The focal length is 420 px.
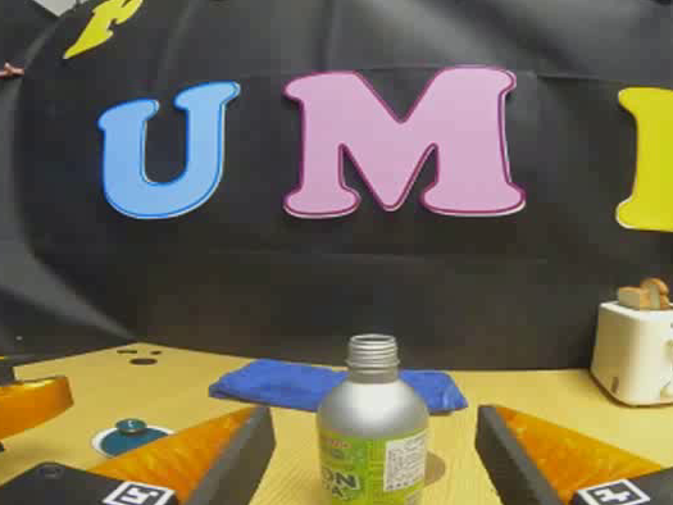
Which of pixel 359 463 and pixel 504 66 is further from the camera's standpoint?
pixel 504 66

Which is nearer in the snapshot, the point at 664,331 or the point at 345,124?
the point at 664,331

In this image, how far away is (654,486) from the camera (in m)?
0.060

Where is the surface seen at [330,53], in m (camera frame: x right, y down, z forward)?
(-0.015, -0.372, 0.621)

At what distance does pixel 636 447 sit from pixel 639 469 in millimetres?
368

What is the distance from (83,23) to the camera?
2.398 ft

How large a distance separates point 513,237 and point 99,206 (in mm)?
750

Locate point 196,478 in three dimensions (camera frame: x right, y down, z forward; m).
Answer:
(-0.038, 0.066, 0.091)

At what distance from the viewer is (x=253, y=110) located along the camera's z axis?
2.126 feet

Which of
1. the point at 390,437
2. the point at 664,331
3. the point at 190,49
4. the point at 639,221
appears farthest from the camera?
the point at 190,49

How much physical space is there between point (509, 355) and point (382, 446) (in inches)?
19.43

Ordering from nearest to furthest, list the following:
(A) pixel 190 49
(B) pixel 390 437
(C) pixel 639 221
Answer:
(B) pixel 390 437 → (C) pixel 639 221 → (A) pixel 190 49

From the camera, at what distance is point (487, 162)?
22.18 inches

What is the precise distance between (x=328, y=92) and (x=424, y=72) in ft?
0.494

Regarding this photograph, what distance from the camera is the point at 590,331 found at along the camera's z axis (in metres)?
0.572

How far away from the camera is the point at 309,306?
678mm

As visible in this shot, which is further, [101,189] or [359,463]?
[101,189]

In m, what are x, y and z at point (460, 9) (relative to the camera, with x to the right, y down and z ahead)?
(0.195, -0.467, 0.573)

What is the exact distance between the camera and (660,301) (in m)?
0.434

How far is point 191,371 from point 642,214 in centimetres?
77.9

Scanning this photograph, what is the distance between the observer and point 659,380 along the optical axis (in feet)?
1.283

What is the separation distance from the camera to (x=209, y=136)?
66.2 cm

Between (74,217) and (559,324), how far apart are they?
93.3cm
